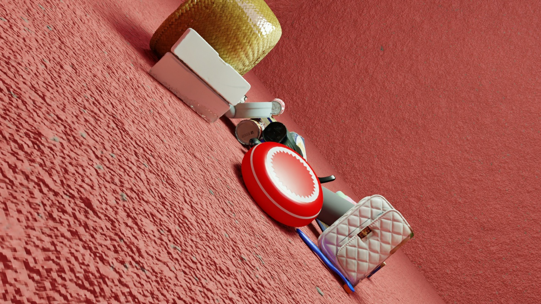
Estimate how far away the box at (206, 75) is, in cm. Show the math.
Opposite edges: (173, 44), (237, 103)
Actual size ≈ 19.2 cm
Size in pixels = √((237 − 173)² + (103 − 44)²) = 87 px
Focal length ≈ 390 px
Distance = focal length × actual size ÷ size in pixels = 390 × 19.2 ÷ 87 = 86.1 cm
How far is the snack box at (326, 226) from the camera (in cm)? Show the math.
Opposite edges: (315, 220), (385, 265)
Actual size ≈ 24.3 cm
Size in pixels = √((385 − 315)² + (265 − 220)²) = 83 px
Distance = focal length × actual size ÷ size in pixels = 390 × 24.3 ÷ 83 = 114.2 cm
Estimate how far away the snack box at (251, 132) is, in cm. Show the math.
Opposite edges: (235, 128), (264, 128)
Actual size ≈ 8.2 cm
Size in pixels = 264 − 235 = 29 px
Distance = focal length × actual size ÷ size in pixels = 390 × 8.2 ÷ 29 = 110.3 cm
